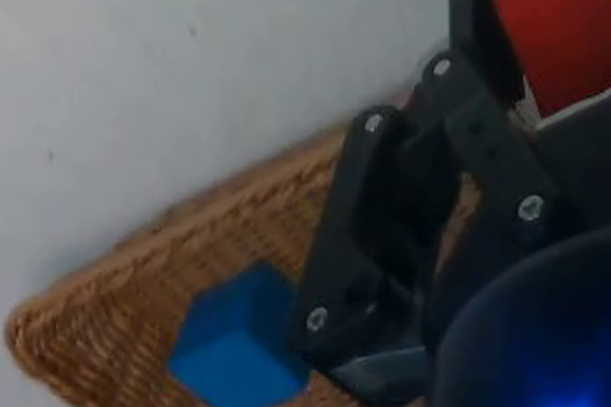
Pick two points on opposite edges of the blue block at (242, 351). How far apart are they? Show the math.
Physical size ≈ 6.6 cm
Opposite edges: (210, 290), (272, 406)
Apparent size = √((272 - 210)² + (406 - 290)²) = 132 px
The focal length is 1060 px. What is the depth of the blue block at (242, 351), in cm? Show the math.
Distance = focal length · physical size / apparent size = 1060 · 6.6 / 132 = 53.0 cm
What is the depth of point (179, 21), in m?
0.49
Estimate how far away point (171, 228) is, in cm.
48.3
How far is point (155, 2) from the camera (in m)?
0.48
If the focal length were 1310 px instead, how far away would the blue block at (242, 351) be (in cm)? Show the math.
Distance = focal length · physical size / apparent size = 1310 · 6.6 / 132 = 65.5 cm
